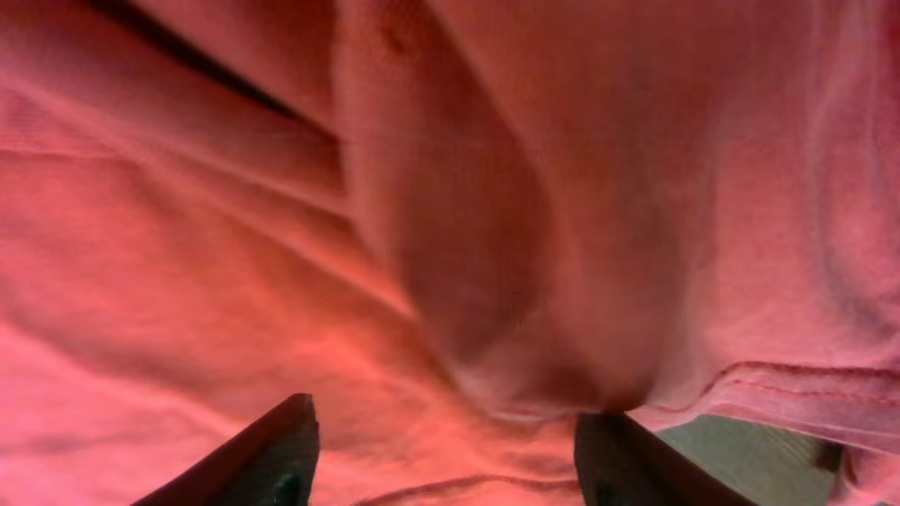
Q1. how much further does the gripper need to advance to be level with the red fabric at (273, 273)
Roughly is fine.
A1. 18mm.

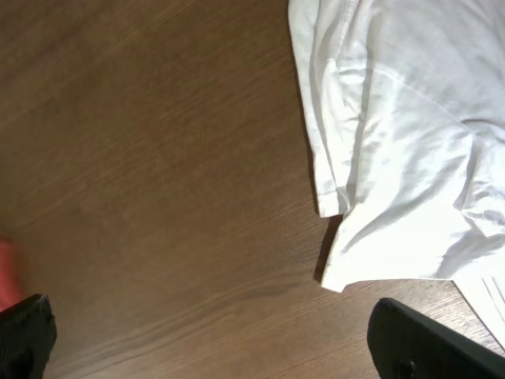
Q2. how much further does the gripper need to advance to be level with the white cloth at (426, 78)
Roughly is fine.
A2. 225mm.

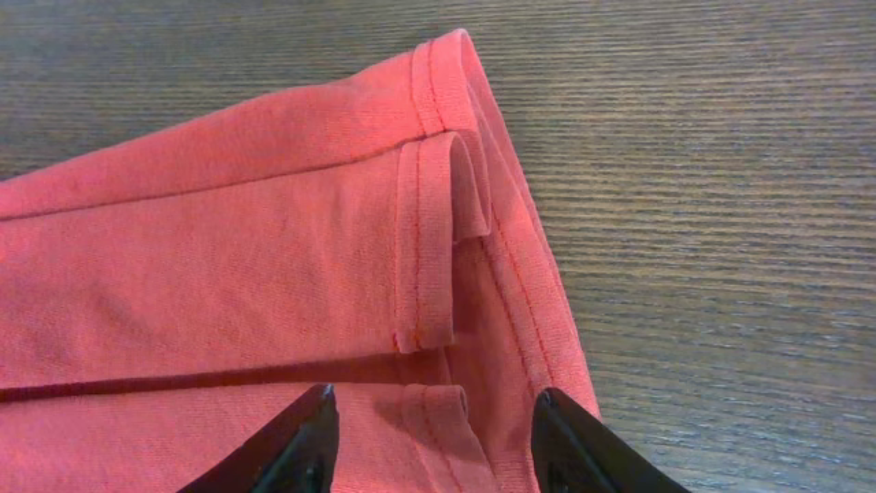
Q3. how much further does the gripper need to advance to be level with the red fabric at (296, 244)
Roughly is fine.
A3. 43mm.

